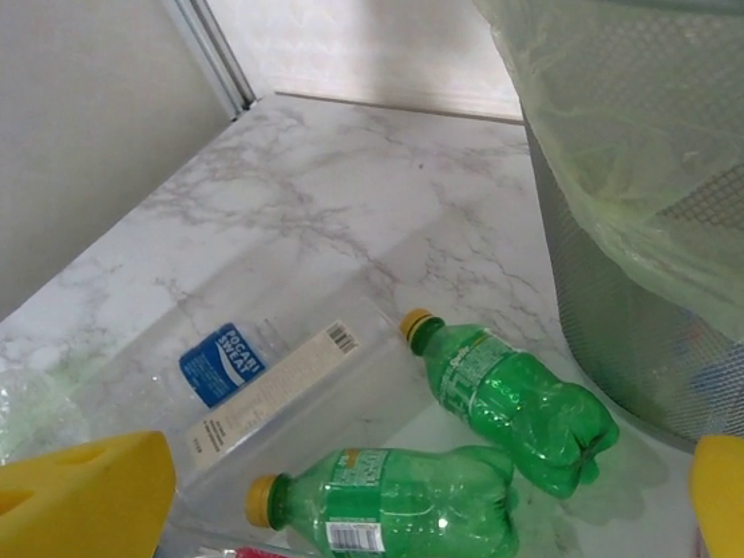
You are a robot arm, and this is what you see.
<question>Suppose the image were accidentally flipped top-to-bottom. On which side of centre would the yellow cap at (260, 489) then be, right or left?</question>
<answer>left</answer>
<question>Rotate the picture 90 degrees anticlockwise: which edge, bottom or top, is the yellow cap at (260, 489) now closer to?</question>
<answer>bottom</answer>
